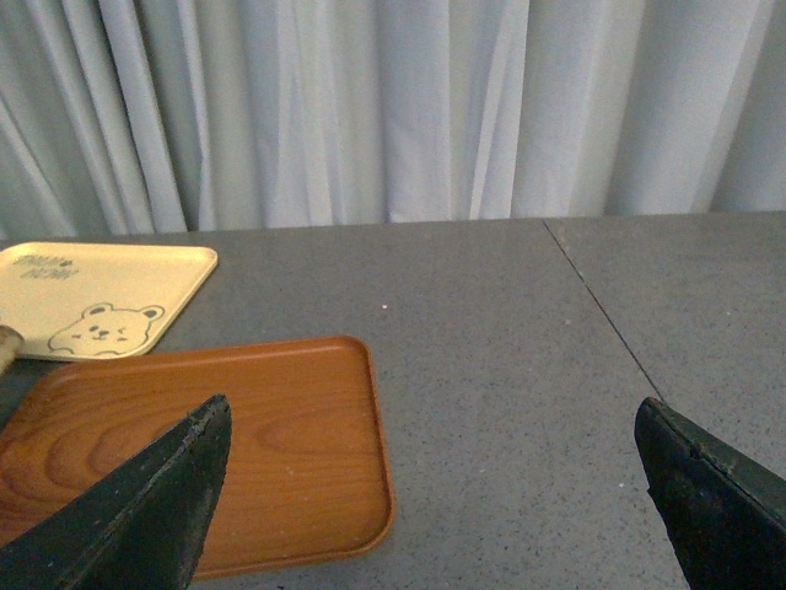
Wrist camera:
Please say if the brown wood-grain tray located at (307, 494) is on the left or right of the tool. left
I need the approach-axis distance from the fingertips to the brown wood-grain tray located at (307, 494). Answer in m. approximately 0.156 m
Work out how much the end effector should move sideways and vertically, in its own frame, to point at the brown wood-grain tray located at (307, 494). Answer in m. left: 0.070 m, down: 0.224 m
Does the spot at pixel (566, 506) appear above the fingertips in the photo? no
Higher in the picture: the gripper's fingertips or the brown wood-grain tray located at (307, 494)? the gripper's fingertips
